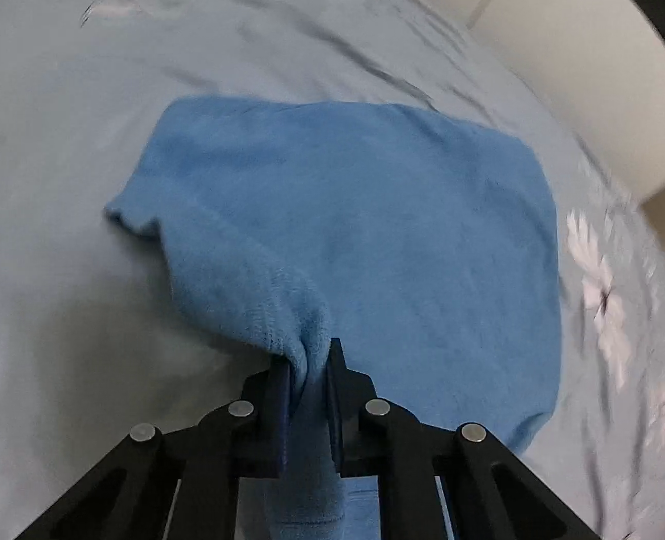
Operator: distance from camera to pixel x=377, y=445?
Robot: 0.073 m
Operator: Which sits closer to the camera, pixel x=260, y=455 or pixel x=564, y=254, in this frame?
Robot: Pixel x=260, y=455
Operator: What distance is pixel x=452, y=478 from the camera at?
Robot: 0.065 m
